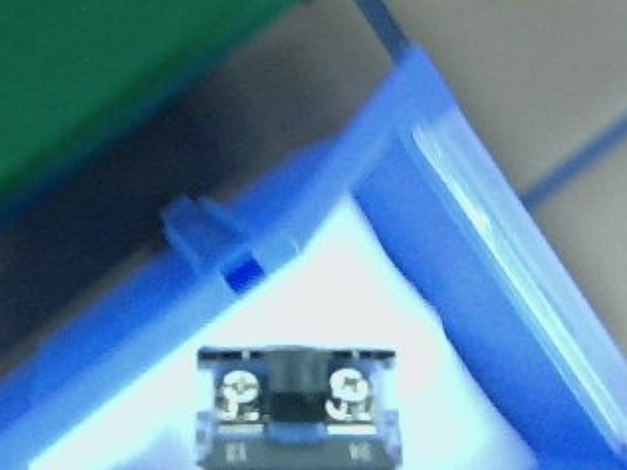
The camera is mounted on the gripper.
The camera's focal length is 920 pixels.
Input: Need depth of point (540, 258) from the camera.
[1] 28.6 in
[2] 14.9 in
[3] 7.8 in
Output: 2
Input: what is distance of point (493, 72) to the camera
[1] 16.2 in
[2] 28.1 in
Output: 1
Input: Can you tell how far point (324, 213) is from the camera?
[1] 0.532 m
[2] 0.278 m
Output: 2
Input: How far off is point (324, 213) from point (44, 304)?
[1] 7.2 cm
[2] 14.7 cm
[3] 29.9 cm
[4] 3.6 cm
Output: 2
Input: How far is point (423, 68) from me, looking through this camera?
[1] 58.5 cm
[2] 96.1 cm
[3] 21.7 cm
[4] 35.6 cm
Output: 4
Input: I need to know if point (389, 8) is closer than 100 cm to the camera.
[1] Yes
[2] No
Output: 1
